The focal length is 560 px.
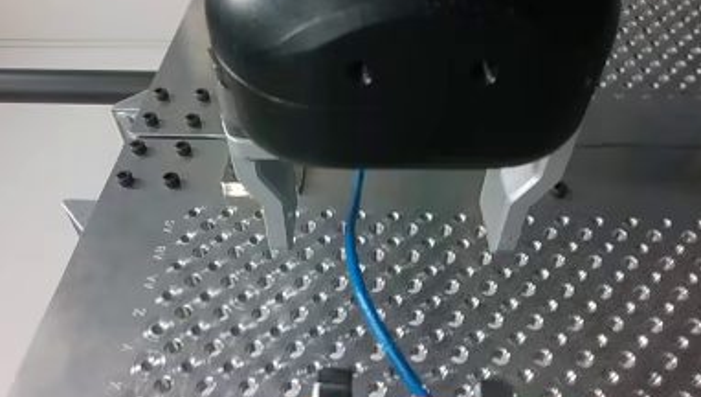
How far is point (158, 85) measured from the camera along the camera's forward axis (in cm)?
42.6

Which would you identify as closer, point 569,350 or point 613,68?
point 569,350

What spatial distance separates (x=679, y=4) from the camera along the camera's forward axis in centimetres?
51.0

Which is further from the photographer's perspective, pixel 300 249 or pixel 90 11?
pixel 90 11

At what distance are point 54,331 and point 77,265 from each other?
4.1 centimetres

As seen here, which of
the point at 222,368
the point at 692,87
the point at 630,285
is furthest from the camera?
the point at 692,87

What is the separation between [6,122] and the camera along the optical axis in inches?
65.33

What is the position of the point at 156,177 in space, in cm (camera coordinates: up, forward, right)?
(1.3, 35.8, -12.4)

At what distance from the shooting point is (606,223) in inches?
12.95

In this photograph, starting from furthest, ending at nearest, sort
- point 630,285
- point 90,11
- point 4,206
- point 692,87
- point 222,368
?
point 90,11 > point 4,206 > point 692,87 > point 630,285 > point 222,368

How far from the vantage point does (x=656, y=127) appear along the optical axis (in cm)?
39.0

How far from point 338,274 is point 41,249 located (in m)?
1.26

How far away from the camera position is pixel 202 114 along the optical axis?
0.40 m

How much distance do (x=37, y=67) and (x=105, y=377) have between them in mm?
1702

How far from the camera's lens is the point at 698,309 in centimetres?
28.7

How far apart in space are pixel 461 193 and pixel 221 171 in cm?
15.4

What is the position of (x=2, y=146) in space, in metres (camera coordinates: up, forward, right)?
(0.148, 1.584, -0.982)

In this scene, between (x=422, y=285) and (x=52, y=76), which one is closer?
(x=422, y=285)

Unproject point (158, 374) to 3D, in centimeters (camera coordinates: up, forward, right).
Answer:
(-8.4, 26.6, -9.1)

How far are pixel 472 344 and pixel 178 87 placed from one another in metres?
0.29

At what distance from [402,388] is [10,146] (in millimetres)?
1668

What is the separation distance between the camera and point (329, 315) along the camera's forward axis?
0.29 meters

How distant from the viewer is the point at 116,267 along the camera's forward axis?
1.014 feet
